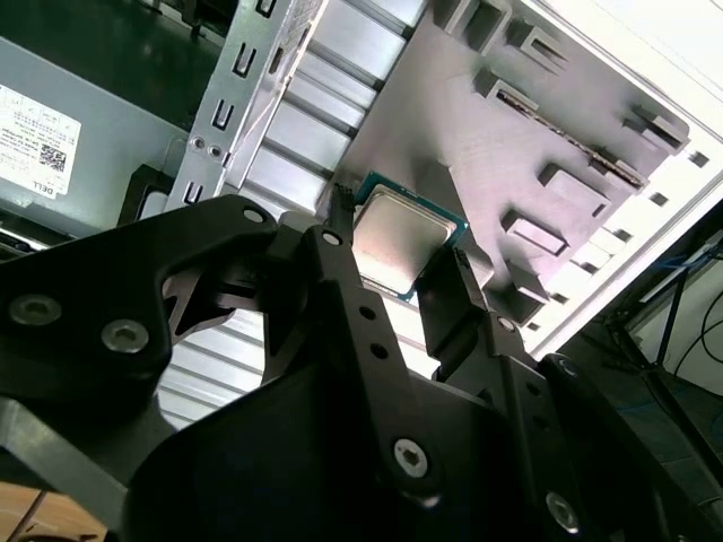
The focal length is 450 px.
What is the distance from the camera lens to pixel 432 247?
146 millimetres

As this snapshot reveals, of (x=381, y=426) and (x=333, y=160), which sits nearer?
(x=381, y=426)

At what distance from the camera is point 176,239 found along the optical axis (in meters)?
0.089

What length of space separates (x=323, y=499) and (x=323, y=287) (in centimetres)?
4.4

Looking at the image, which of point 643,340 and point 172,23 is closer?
point 172,23

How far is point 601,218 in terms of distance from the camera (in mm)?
373

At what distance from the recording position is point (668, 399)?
114.2 centimetres

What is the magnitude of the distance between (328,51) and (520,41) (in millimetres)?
128

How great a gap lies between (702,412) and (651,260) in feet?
6.129

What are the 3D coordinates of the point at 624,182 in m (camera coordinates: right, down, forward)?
(0.197, -0.064, 0.331)

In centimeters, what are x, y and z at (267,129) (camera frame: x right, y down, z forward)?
(-7.1, -10.6, 33.9)

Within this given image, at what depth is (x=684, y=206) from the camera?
1.229ft

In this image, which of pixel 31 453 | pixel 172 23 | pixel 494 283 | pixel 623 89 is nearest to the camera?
pixel 31 453

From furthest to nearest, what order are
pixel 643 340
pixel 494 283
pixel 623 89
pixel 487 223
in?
1. pixel 643 340
2. pixel 494 283
3. pixel 487 223
4. pixel 623 89

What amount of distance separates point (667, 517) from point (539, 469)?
0.029 metres

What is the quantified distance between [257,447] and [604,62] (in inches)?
13.80

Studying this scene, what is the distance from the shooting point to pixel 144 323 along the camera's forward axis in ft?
0.226

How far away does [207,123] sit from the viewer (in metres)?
0.170

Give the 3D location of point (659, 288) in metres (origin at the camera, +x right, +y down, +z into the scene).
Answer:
(0.781, 0.052, 1.157)

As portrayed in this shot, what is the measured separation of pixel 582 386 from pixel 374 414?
2.67 inches

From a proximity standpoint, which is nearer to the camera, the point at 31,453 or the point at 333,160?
the point at 31,453

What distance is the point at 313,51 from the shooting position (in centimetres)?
31.2

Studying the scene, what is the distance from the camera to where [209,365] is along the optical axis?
483 millimetres
